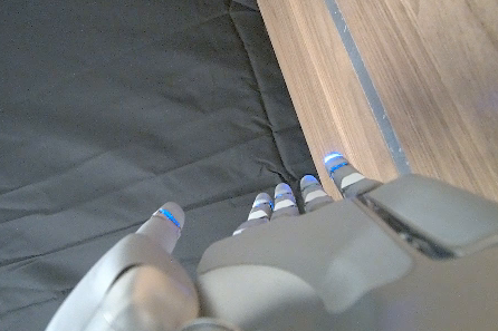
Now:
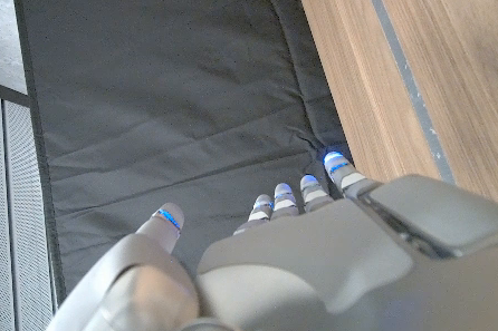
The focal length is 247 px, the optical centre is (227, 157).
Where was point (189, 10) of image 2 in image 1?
[147, 33]
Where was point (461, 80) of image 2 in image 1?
[456, 147]
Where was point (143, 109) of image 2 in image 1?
[96, 141]
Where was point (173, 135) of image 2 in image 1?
[131, 169]
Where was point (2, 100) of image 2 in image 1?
out of view
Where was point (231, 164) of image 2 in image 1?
[197, 201]
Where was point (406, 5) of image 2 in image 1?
[383, 50]
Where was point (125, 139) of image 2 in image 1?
[75, 175]
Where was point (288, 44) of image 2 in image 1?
[254, 71]
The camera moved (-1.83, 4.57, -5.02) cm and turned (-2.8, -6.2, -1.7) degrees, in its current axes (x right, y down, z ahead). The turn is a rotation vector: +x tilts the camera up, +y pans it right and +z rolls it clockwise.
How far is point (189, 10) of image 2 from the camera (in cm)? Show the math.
Match in image 1: (147, 33)
Lens distortion: small, but non-square pixels can throw off triangulation
Depth ≈ 66.5 cm
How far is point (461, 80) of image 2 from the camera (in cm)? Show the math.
Match in image 1: (456, 147)
Lens distortion: small, but non-square pixels can throw off triangulation
Depth ≈ 19.0 cm
